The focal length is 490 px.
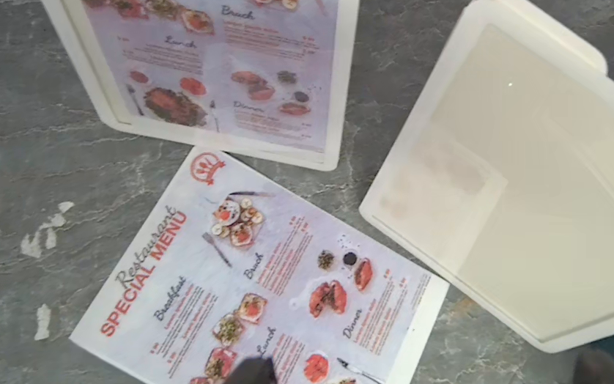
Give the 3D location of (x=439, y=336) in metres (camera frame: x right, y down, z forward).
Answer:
(0.097, 0.095, 0.358)

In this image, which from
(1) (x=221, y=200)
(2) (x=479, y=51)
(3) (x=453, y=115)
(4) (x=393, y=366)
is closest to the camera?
(2) (x=479, y=51)

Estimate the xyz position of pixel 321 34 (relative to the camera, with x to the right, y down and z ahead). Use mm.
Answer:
(8, -79, 258)

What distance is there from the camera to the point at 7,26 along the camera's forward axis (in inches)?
16.20

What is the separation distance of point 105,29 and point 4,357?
204 millimetres

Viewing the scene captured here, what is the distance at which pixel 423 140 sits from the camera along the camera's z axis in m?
0.268

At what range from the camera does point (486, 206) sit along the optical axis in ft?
0.893

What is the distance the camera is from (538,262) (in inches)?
10.92

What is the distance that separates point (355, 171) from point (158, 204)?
0.458 feet

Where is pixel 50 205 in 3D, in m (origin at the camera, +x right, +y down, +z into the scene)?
(-0.167, 0.004, 0.387)

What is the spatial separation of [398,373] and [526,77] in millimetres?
228

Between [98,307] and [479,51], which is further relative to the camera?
[98,307]

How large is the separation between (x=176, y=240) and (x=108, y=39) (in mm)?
136

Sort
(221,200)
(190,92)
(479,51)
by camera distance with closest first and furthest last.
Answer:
(479,51)
(190,92)
(221,200)

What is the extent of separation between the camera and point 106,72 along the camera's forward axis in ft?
1.090

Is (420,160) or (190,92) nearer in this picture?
(420,160)

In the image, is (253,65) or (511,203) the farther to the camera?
(253,65)

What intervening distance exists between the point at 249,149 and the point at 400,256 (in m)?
0.132

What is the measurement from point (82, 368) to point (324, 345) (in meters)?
0.150

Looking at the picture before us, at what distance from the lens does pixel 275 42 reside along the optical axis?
272 mm

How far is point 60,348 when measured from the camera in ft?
1.217

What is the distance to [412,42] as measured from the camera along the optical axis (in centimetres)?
39.6

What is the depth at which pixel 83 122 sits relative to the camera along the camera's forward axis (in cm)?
39.6
